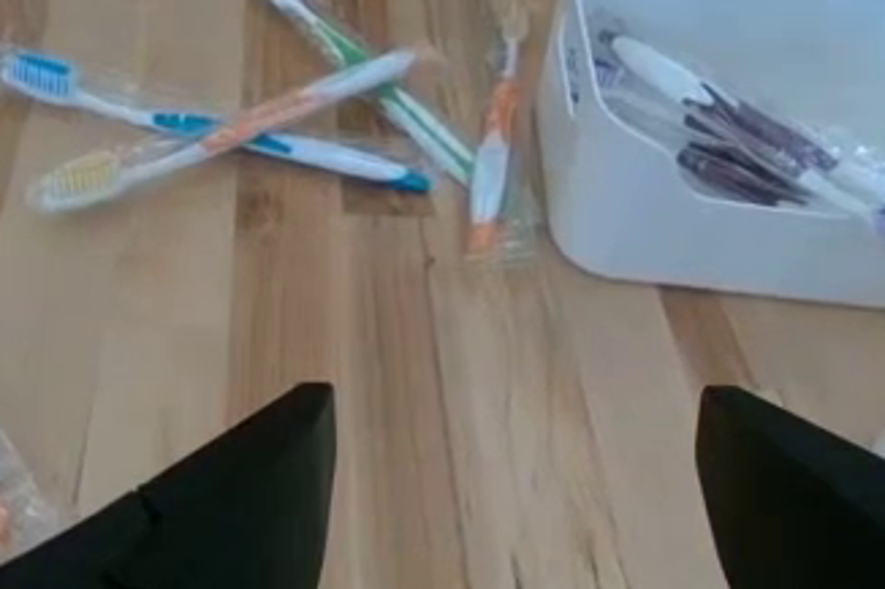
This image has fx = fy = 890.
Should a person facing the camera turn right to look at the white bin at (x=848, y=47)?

no

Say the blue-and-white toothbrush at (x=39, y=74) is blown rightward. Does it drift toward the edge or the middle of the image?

the middle

